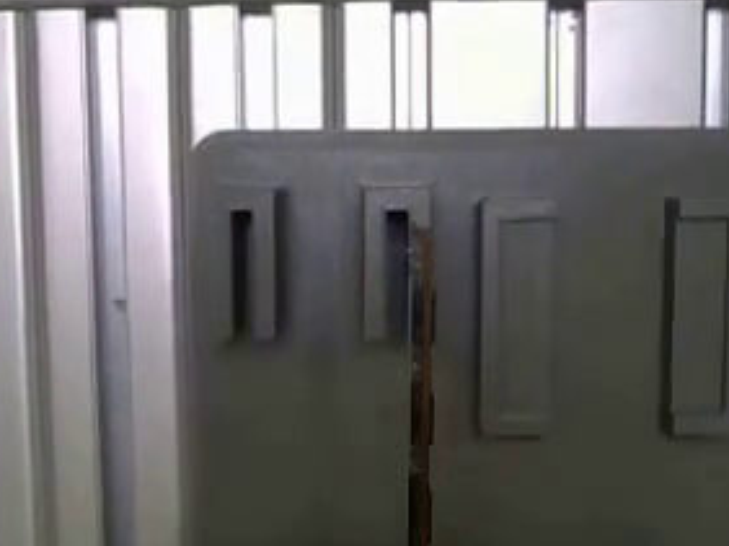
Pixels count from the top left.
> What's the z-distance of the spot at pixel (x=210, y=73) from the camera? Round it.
The camera is separated from the spot at pixel (x=210, y=73) by 26 cm.
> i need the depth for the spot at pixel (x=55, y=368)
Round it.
The distance from the camera to the spot at pixel (x=55, y=368) is 27 cm.
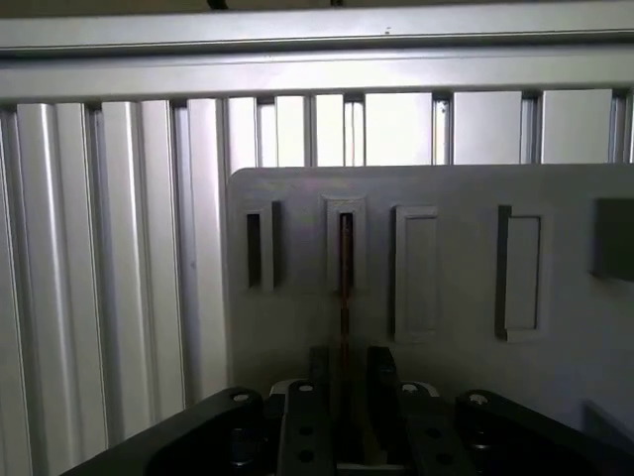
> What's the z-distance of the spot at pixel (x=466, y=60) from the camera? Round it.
The camera is separated from the spot at pixel (x=466, y=60) by 17 cm.
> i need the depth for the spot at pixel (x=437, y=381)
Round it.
The distance from the camera to the spot at pixel (x=437, y=381) is 18 cm.
